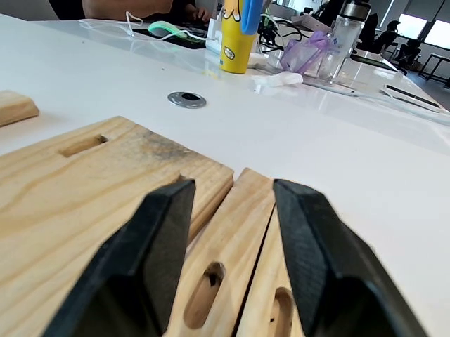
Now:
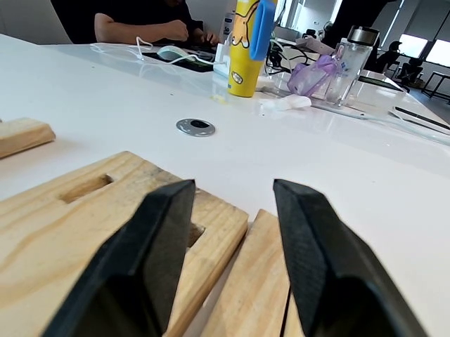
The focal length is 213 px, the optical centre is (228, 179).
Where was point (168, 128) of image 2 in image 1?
[159, 100]
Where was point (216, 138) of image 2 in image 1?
[206, 110]
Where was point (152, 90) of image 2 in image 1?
[143, 65]
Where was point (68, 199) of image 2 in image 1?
[67, 154]
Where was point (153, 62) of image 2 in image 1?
[144, 39]
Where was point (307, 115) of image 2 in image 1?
[299, 92]
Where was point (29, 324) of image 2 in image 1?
[38, 245]
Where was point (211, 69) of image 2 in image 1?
[204, 46]
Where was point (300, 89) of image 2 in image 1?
[292, 66]
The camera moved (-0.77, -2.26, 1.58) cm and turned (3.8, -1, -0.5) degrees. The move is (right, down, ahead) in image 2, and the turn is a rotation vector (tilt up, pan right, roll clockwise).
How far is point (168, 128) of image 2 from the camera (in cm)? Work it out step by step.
In image 1: (159, 100)
Lens distortion: small
Without the rotation = (159, 100) rotated by (-3.8, 1, 0.5) degrees = (165, 116)
Parallax in y = 116 - 128 = -12 px
Pixels from centre = 116 - 179 = -63 px
Depth = (focal length * move down - pixels from centre * move ahead) / parallax = (213 * (-2.26) - (-63) * 1.58) / (-12) = (-481.38 - (-99.54)) / (-12) = -381.84 / (-12) = 31.8 cm
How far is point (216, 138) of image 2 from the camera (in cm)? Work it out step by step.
In image 1: (206, 110)
Lens distortion: small
Without the rotation = (206, 110) rotated by (-3.8, 1, 0.5) degrees = (211, 125)
Parallax in y = 125 - 138 = -13 px
Pixels from centre = 125 - 179 = -54 px
Depth = (focal length * move down - pixels from centre * move ahead) / parallax = (213 * (-2.26) - (-54) * 1.58) / (-13) = (-481.38 - (-85.32)) / (-13) = -396.06 / (-13) = 30.5 cm
